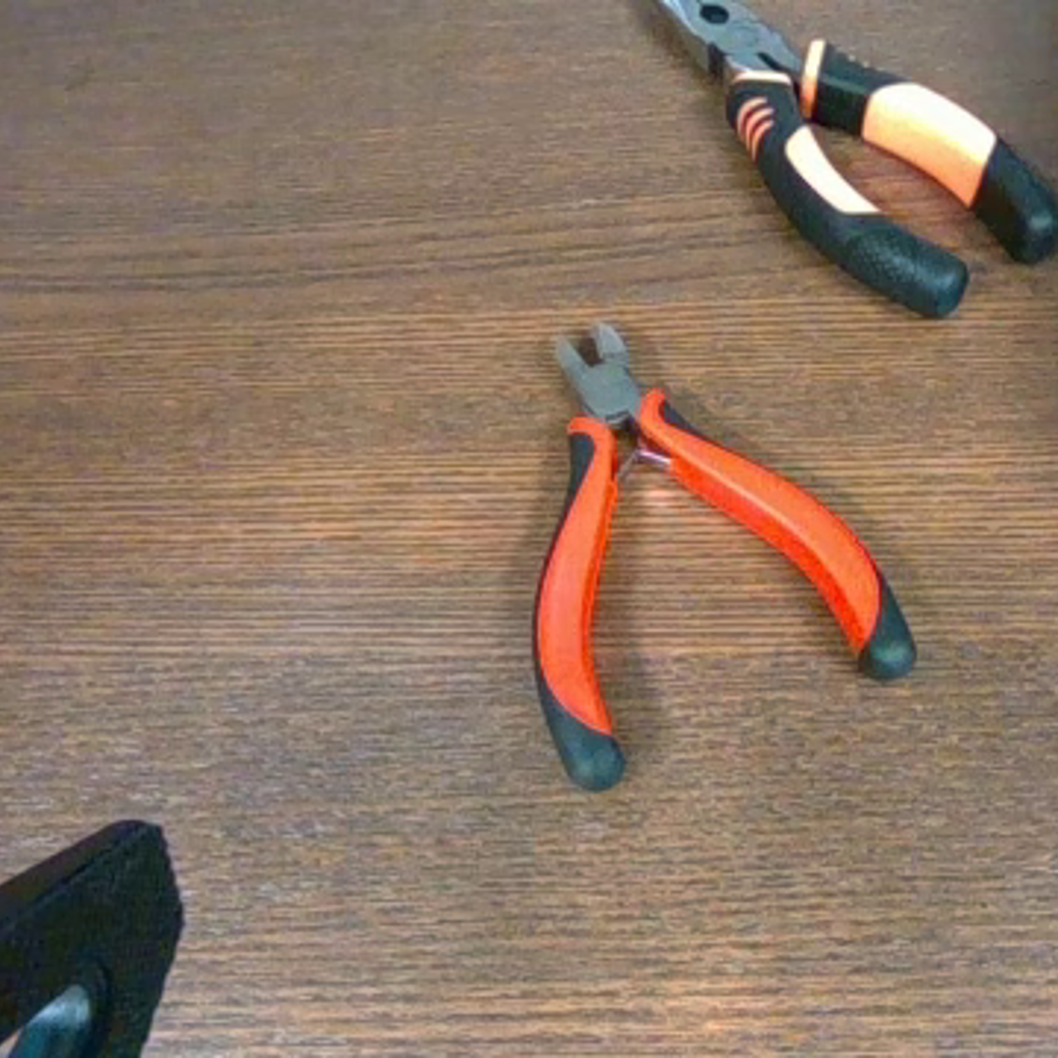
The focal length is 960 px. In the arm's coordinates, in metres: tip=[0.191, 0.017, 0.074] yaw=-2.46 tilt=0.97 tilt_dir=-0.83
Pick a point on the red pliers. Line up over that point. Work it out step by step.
Red pliers: at (756, 498)
Where the gripper would land: (662, 955)
Gap right in the image: about 0.021 m
Gap up in the image: about 0.087 m
Image right, in the arm's axes = (cos(yaw), sin(yaw)) = (cos(-2.46), sin(-2.46)) = (-0.777, -0.630)
Image up, in the arm's axes = (-sin(yaw), cos(yaw)) = (0.630, -0.777)
Move = gap right * image right + gap up * image up = 0.021 * (-0.777, -0.630) + 0.087 * (0.630, -0.777) = (0.038, -0.081) m
New position = tip + move = (0.191, 0.017) + (0.038, -0.081) = (0.229, -0.064) m
Distance to move = sqrt(0.038^2 + (-0.081)^2) = 0.089 m
Already lined up (within 0.02 m)? 0.089 >= 0.02, so no
